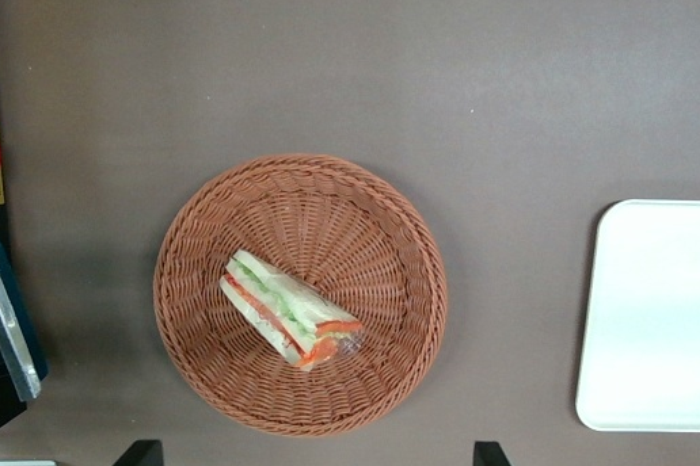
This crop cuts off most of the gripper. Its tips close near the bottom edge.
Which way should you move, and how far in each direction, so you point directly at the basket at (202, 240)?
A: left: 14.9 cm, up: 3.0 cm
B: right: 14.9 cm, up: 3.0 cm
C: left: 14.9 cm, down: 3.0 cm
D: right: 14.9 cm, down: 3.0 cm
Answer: A
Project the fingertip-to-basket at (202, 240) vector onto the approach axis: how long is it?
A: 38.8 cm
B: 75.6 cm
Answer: A
